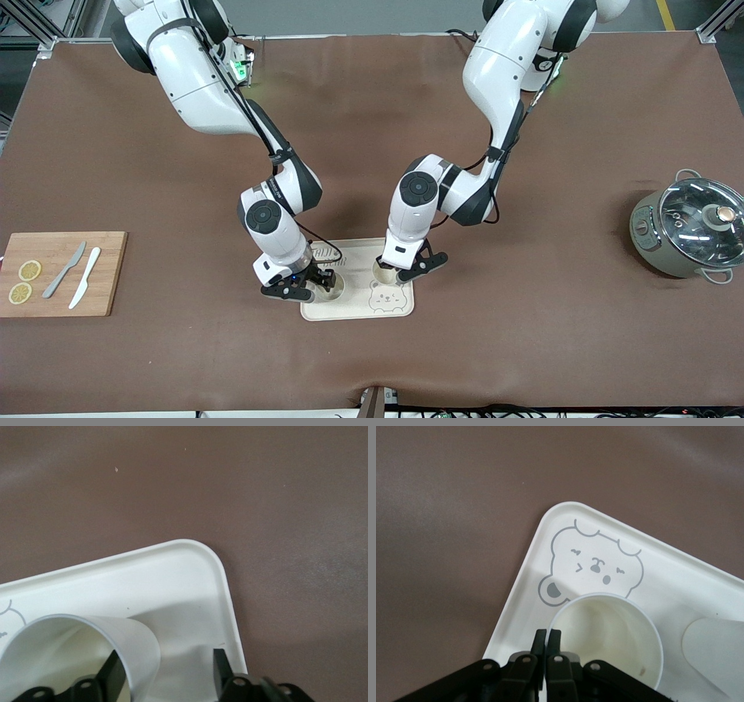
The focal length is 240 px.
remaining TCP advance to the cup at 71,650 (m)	0.009
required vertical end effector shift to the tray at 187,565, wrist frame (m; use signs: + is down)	-0.062
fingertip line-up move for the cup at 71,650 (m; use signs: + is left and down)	(0.071, -0.002)
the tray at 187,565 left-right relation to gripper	right
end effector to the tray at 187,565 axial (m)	0.031
